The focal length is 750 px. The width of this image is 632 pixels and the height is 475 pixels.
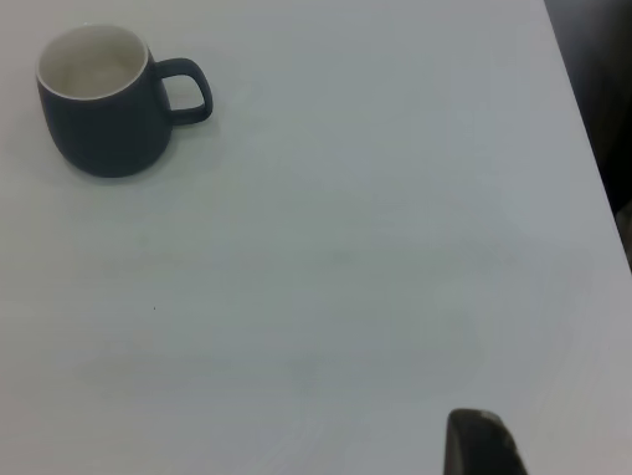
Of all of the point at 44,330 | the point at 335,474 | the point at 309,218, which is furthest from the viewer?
the point at 309,218

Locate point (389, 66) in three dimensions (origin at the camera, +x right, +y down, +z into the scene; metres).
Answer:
(0.063, -0.149, 0.666)

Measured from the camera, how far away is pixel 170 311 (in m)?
0.527

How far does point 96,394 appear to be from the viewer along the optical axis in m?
0.492

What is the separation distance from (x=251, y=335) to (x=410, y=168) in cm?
19.0

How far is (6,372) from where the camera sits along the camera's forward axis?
1.638 feet

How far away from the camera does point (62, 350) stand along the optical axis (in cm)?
50.9

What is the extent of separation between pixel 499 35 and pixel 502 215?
0.651 feet

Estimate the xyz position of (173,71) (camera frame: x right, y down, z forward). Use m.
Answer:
(-0.113, -0.132, 0.600)

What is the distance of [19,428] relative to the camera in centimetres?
47.8

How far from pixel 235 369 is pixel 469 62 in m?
0.347

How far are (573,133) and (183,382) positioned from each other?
1.210 ft

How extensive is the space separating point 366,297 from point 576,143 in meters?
0.224

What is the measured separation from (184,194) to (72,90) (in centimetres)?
11.6

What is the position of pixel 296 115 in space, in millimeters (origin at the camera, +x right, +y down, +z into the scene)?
(-17, -102, 633)

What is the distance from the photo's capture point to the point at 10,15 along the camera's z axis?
69.7 cm

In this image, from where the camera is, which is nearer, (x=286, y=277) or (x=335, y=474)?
(x=335, y=474)

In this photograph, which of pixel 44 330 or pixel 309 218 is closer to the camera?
pixel 44 330

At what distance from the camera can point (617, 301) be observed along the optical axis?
0.539m

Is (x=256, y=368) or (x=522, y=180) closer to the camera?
(x=256, y=368)

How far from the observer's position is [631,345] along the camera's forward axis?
52.0 cm

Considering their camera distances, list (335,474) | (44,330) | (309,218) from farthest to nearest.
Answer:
(309,218) → (44,330) → (335,474)

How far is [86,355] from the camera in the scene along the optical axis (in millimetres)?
508
